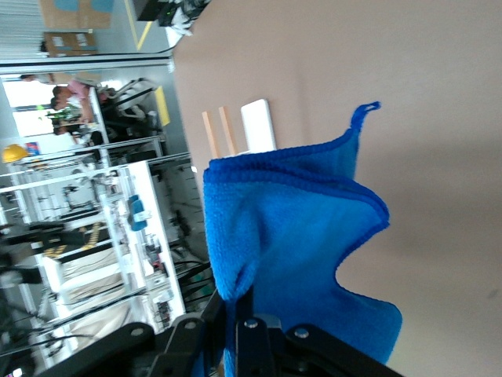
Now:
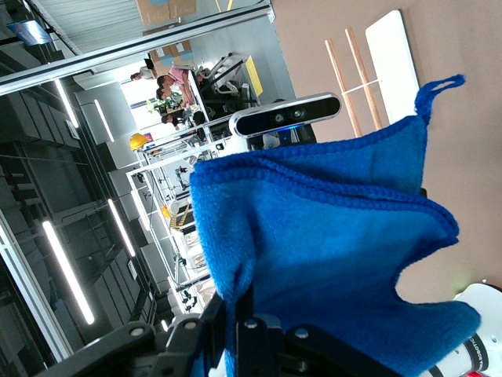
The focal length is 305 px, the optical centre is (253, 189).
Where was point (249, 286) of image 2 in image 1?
on the gripper
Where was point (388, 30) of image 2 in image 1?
[258, 113]
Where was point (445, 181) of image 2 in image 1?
hidden
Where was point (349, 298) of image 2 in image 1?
moved
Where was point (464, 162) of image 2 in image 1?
hidden
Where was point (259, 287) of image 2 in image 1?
moved
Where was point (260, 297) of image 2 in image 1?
moved
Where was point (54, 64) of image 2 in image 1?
out of view
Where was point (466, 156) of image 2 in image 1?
hidden
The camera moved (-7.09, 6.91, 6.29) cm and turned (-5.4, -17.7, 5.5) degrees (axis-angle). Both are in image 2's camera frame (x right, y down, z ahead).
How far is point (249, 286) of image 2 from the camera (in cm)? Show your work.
In image 1: it moves with the camera, so can't triangulate
Depth by eye: about 15.0 cm
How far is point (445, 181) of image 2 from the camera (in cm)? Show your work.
In image 1: hidden, so can't triangulate
Depth by eye: about 67.4 cm
